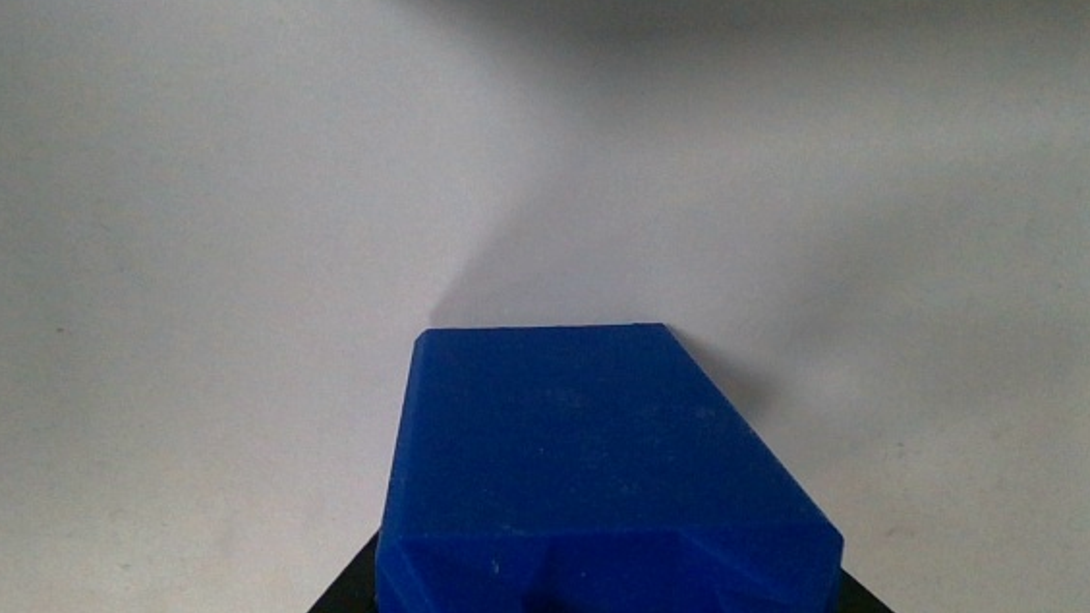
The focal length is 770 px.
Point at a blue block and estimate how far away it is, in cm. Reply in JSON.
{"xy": [607, 569], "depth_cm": 7.2}
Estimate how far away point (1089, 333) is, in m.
0.151
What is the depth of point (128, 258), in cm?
13.4
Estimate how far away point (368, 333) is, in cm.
14.0
